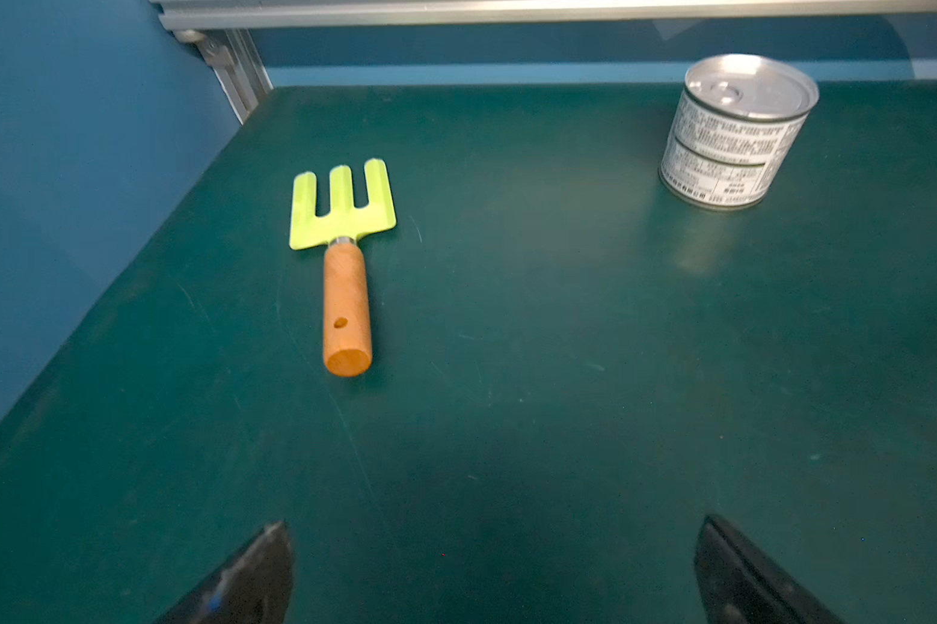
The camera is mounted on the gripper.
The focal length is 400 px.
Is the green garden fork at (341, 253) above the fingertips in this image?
yes
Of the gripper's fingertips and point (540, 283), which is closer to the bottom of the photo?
the gripper's fingertips
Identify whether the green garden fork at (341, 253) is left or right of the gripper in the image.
left
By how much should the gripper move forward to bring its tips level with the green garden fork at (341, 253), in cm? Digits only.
15.3
